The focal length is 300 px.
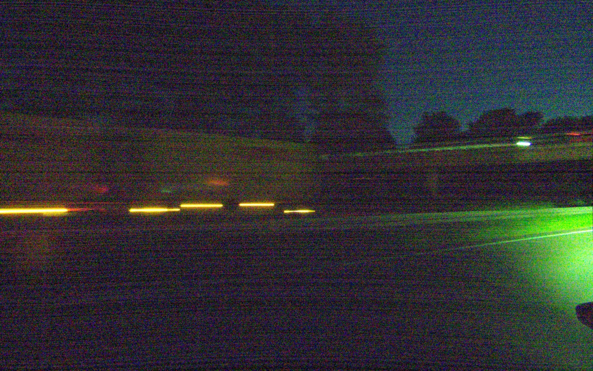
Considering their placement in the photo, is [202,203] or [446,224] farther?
[202,203]

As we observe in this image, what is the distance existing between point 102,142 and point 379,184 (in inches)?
1714

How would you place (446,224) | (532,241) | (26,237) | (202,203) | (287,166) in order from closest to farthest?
(26,237), (532,241), (446,224), (202,203), (287,166)

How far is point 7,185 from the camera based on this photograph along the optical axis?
393 inches

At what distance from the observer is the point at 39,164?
10.4 metres

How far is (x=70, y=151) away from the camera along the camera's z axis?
10808 mm

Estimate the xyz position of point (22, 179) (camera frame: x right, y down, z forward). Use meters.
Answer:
(-9.24, -0.27, 10.16)

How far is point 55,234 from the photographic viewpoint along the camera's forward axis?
4.49 meters

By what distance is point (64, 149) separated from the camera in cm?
1072

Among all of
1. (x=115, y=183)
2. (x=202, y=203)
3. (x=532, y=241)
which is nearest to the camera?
(x=532, y=241)

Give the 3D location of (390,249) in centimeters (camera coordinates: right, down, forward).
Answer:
(217, 139, 714)

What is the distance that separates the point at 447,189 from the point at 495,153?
123ft

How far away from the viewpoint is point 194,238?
18.2 feet

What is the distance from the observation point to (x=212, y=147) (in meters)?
13.3

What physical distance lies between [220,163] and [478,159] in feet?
104

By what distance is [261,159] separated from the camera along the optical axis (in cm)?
1448

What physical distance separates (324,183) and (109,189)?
32.3 ft

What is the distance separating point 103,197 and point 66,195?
3.62 ft

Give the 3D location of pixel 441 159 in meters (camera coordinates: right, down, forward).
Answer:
(16.57, -3.08, 35.22)

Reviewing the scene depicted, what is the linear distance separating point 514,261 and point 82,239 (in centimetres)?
798

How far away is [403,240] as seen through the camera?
25.2 feet

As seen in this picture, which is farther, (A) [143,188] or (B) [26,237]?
(A) [143,188]

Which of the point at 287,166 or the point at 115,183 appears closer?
the point at 115,183
